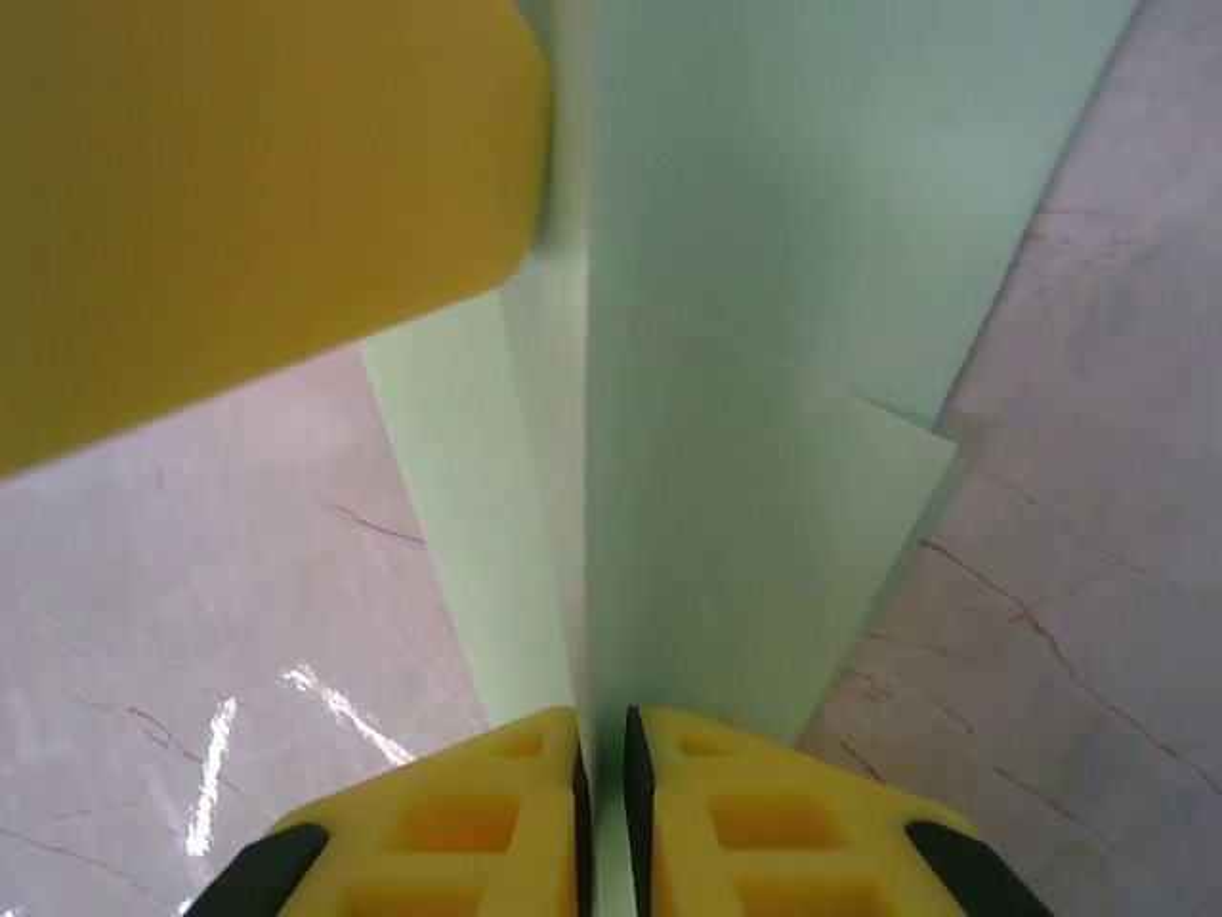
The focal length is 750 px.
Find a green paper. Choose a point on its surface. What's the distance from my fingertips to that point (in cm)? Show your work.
Where the fingertips would meet: pixel (614, 744), depth ≈ 9.3 cm
Green paper: pixel (821, 170), depth ≈ 7.5 cm
Ahead = object depth − fingertip depth = 7.5 − 9.3 = -1.8 cm
Right of the fingertips ≈ 2.0 cm
Down from the fingertips ≈ -6.4 cm
Distance = √(ahead² + right² + down²) = √((-1.8)² + 2.0² + (-6.4)²) = 6.9 cm
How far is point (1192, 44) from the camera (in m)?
0.06
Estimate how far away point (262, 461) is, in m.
0.12
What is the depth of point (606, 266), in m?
0.09
